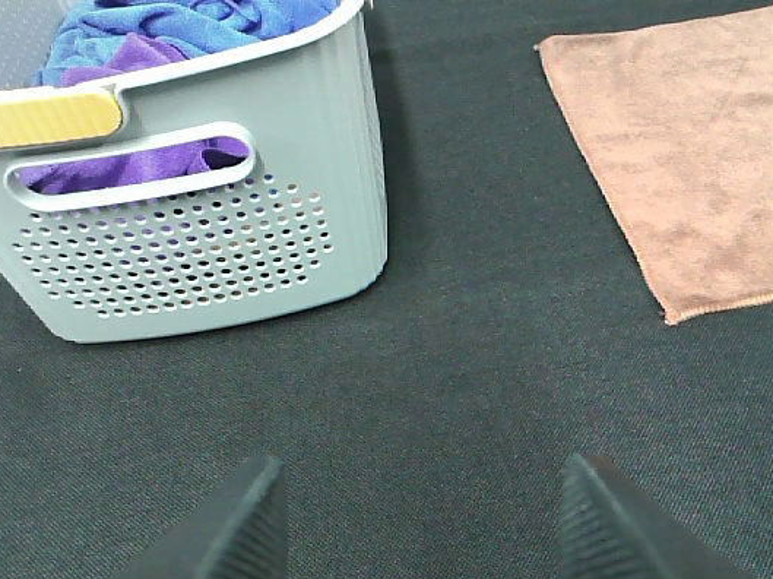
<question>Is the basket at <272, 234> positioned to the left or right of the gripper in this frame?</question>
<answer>Left.</answer>
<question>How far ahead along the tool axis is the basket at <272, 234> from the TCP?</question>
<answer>29.8 centimeters.</answer>
